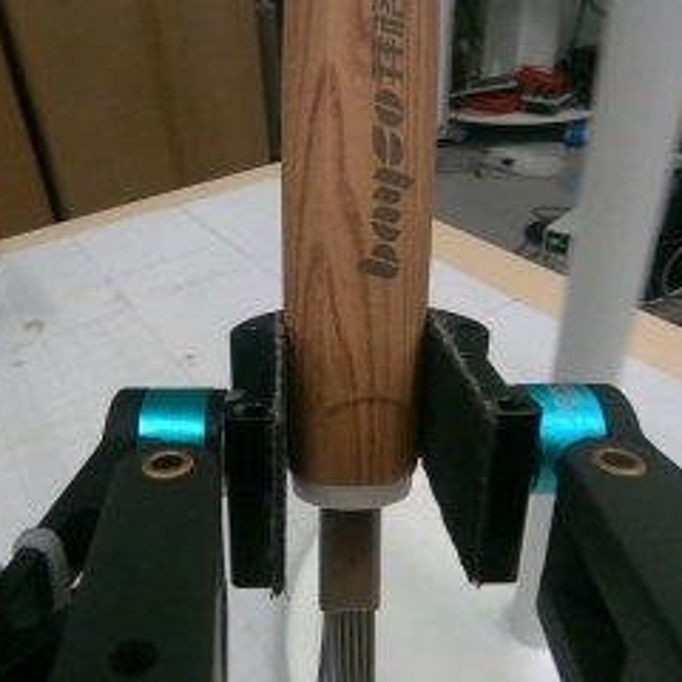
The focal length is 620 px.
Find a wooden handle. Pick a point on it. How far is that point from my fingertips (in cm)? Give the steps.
Where the fingertips would meet: at (338, 376), depth ≈ 11.2 cm
Wooden handle: at (359, 143), depth ≈ 8.7 cm
Ahead = object depth - fingertip depth = 8.7 - 11.2 = -2.5 cm
Right of the fingertips ≈ 0.1 cm
Down from the fingertips ≈ -3.4 cm
Total distance = √(ahead² + right² + down²) = √((-2.5)² + 0.1² + (-3.4)²) = 4.2 cm
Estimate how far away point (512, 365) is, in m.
0.424
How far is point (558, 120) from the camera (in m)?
2.723
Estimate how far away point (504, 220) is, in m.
2.223
